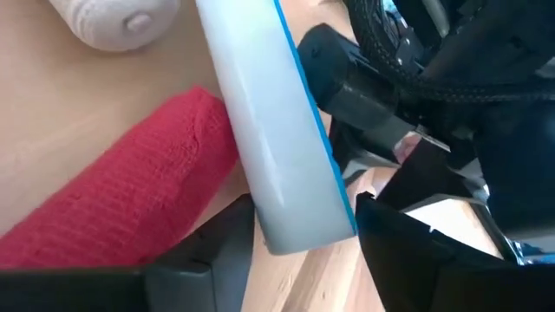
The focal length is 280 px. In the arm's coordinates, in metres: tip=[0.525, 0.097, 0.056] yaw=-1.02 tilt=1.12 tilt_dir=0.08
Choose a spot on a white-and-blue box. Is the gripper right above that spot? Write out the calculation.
White-and-blue box: pixel (298, 230)
Where the gripper would land: (310, 203)
Offset right in the image ≈ -0.006 m
Offset up in the image ≈ -0.012 m
Image right, in the arm's axes = (cos(yaw), sin(yaw)) = (cos(-1.02), sin(-1.02)) = (0.523, -0.852)
Image up, in the arm's axes = (-sin(yaw), cos(yaw)) = (0.852, 0.523)
Move = offset right · image right + offset up · image up = -0.006 · (0.523, -0.852) + (-0.012) · (0.852, 0.523) = (-0.013, -0.001) m
Target = tip + move = (0.525, 0.097) + (-0.013, -0.001) = (0.512, 0.096) m
Length of the move = √((-0.013)² + (-0.001)²) = 0.013 m
Lined up (within 0.02 m)? 0.013 < 0.02, so yes
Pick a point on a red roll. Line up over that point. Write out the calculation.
Red roll: pixel (114, 191)
Where the gripper would land: (310, 203)
Offset right in the image ≈ -0.062 m
Offset up in the image ≈ -0.008 m (as if seen from straight overhead; perspective puts the point's pixel above the landing spot)
Image right, in the arm's axes = (cos(yaw), sin(yaw)) = (cos(-1.02), sin(-1.02)) = (0.523, -0.852)
Image up, in the arm's axes = (-sin(yaw), cos(yaw)) = (0.852, 0.523)
Move = offset right · image right + offset up · image up = -0.062 · (0.523, -0.852) + (-0.008) · (0.852, 0.523) = (-0.039, 0.049) m
Target = tip + move = (0.525, 0.097) + (-0.039, 0.049) = (0.486, 0.146) m
Length of the move = √((-0.039)² + 0.049²) = 0.063 m
Lined up already (within 0.02 m)? 0.063 ≥ 0.02, so no
